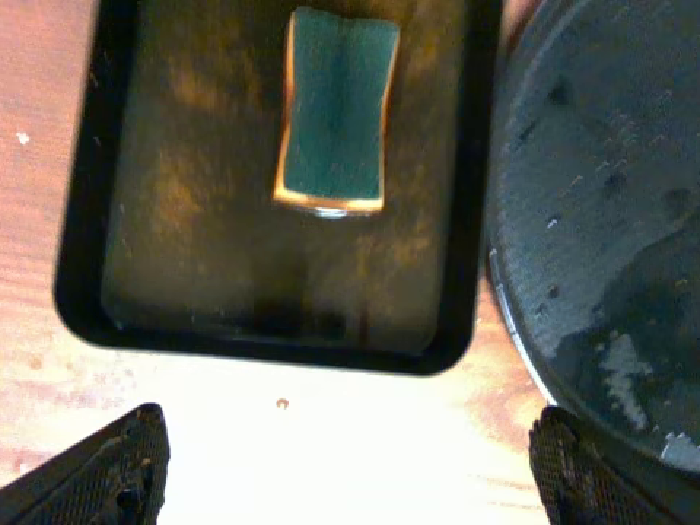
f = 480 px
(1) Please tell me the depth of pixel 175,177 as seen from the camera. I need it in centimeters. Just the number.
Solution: 23.9
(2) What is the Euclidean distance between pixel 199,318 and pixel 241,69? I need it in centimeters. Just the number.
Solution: 13.0
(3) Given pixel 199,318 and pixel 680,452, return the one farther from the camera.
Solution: pixel 680,452
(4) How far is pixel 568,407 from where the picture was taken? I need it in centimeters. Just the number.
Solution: 26.2
